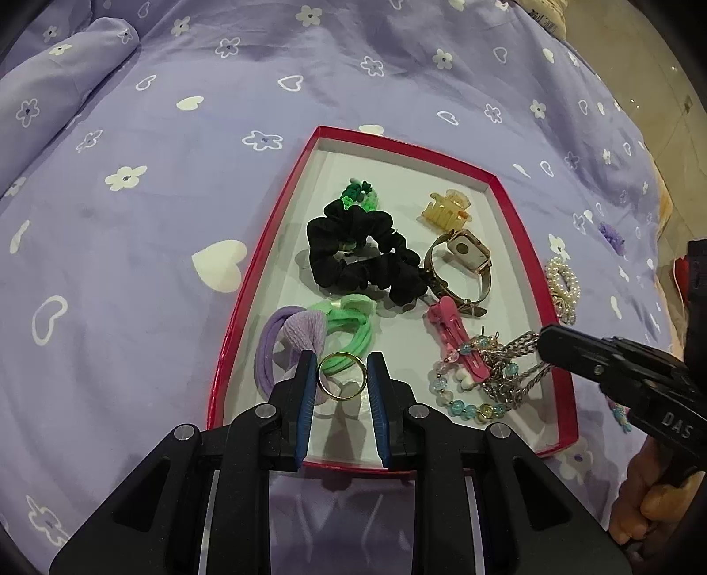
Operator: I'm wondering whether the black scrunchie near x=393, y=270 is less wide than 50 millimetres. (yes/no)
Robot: No.
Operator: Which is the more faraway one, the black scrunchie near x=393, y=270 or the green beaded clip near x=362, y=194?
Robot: The green beaded clip.
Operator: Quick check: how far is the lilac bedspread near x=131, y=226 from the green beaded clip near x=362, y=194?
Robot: 189 millimetres.
